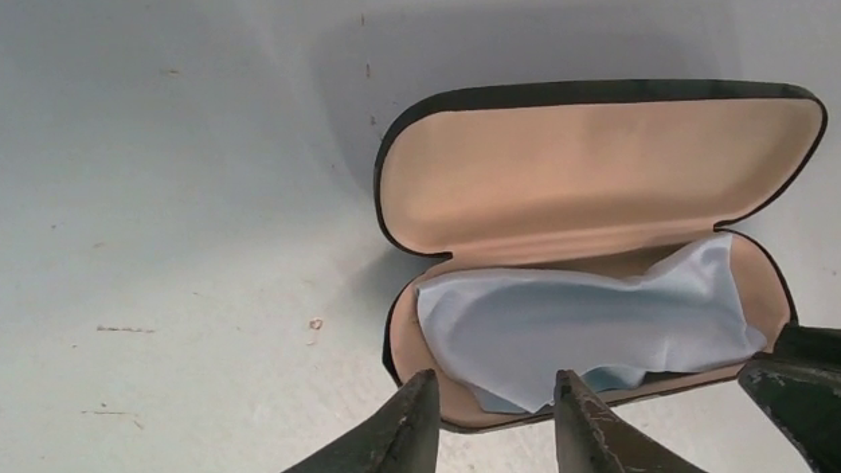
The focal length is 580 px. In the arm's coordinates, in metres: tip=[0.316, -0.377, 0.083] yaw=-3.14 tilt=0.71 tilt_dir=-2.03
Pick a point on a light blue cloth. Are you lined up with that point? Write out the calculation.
Light blue cloth: pixel (516, 324)
Going straight down, the gripper lands at: (445, 335)
Offset right in the picture ≈ 0.025 m
Offset up in the picture ≈ 0.002 m
Picture right, in the arm's axes = (cos(yaw), sin(yaw)) = (cos(-3.14), sin(-3.14)) = (-1.000, -0.002)
Picture up, in the arm's axes = (-sin(yaw), cos(yaw)) = (0.002, -1.000)
Move = offset right × picture right + offset up × picture up = 0.025 × (-1.000, -0.002) + 0.002 × (0.002, -1.000) = (-0.025, -0.002) m
Target = tip + move = (0.316, -0.377) + (-0.025, -0.002) = (0.291, -0.379) m
Length of the move = √((-0.025)² + (-0.002)²) = 0.025 m
Lined up (within 0.02 m)? 0.025 ≥ 0.02, so no
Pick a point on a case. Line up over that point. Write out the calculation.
Case: pixel (559, 174)
Going straight down, the gripper lands at: (445, 335)
Offset right in the picture ≈ 0.040 m
Offset up in the picture ≈ 0.053 m
Picture right, in the arm's axes = (cos(yaw), sin(yaw)) = (cos(-3.14), sin(-3.14)) = (-1.000, -0.002)
Picture up, in the arm's axes = (-sin(yaw), cos(yaw)) = (0.002, -1.000)
Move = offset right × picture right + offset up × picture up = 0.040 × (-1.000, -0.002) + 0.053 × (0.002, -1.000) = (-0.040, -0.053) m
Target = tip + move = (0.316, -0.377) + (-0.040, -0.053) = (0.276, -0.430) m
Length of the move = √((-0.040)² + (-0.053)²) = 0.066 m
Lined up before the move (within 0.02 m)? 0.066 ≥ 0.02, so no
